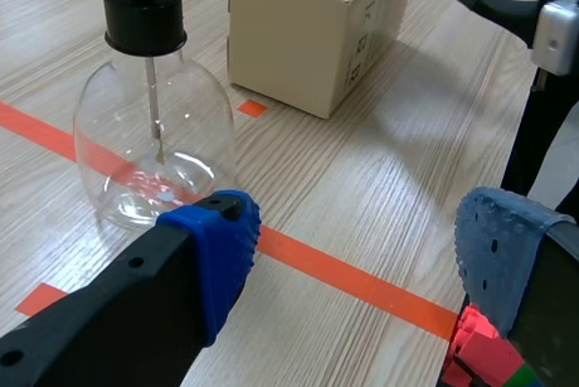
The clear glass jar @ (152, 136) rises 0.106 metres from the tabletop.
